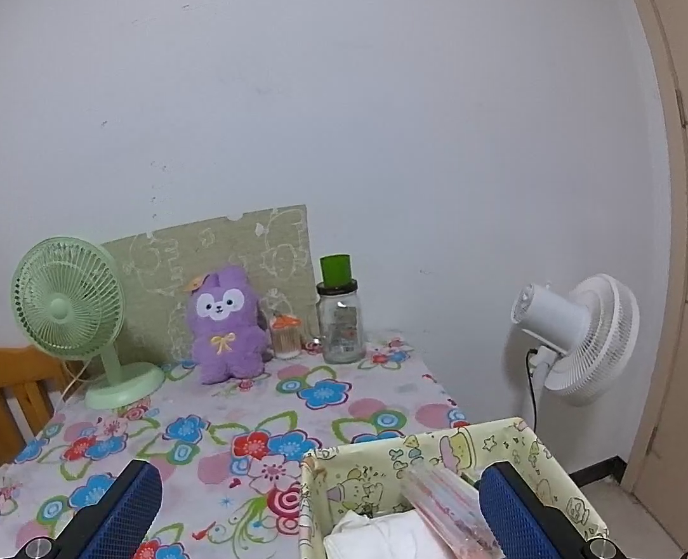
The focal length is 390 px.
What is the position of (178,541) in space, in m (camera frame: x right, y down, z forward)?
(-0.164, 0.252, 0.296)

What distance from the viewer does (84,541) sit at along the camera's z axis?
0.055m

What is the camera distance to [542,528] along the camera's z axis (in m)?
0.067

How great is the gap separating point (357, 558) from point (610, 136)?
1096 millimetres

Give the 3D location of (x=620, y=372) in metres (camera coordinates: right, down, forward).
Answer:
(0.522, 0.144, 0.585)

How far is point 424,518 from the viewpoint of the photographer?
23.9cm

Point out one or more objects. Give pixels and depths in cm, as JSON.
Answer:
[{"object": "pink packet", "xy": [450, 512], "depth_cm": 22.2}, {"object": "soft white cloth", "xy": [388, 554], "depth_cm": 20.8}]

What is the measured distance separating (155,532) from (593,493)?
55.86 inches

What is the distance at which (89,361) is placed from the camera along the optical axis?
74.4 cm

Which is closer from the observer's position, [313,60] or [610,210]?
[313,60]

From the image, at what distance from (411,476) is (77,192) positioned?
31.87 inches

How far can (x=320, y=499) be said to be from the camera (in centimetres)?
27.0

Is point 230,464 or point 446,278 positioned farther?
point 446,278

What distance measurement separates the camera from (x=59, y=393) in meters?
0.728

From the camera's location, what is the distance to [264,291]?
0.782m

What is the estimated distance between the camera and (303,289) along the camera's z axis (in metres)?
0.793

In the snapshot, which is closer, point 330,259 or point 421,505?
point 421,505

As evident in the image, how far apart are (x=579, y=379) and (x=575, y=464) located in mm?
651
